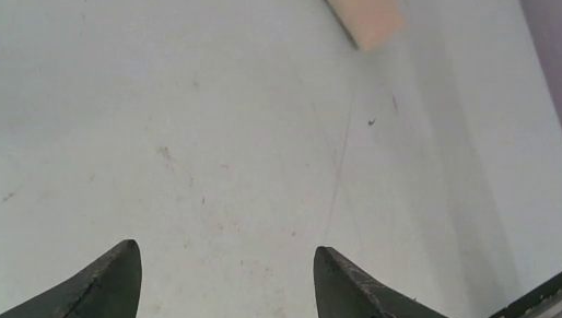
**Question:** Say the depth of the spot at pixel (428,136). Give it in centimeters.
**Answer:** 56.8 centimeters

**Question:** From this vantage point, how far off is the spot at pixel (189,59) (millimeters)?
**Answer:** 418 millimeters

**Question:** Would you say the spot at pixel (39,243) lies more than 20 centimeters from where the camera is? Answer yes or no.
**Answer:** yes

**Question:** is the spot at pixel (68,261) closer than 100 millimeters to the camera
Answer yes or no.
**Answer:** no

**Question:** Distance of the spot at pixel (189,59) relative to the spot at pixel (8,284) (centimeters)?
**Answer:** 23.6 centimeters

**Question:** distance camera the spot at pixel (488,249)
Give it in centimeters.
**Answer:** 58.1 centimeters

